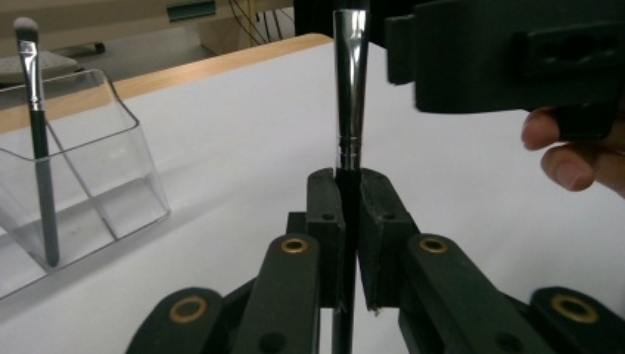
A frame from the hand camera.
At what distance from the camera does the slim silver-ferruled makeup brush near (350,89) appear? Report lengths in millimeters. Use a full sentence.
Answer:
The camera is separated from the slim silver-ferruled makeup brush near (350,89) by 85 millimeters.
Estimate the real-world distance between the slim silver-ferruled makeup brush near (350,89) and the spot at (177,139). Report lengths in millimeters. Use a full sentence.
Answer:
A straight line from the slim silver-ferruled makeup brush near (350,89) to the spot at (177,139) would be 284 millimeters long.
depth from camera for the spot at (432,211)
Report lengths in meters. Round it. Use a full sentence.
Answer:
The spot at (432,211) sits 0.27 meters from the camera.
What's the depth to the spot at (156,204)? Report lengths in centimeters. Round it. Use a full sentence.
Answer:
The spot at (156,204) appears at a camera distance of 24 centimeters.
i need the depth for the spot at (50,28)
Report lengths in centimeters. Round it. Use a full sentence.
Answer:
In camera coordinates, the spot at (50,28) has a depth of 110 centimeters.
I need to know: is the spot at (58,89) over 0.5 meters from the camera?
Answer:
no
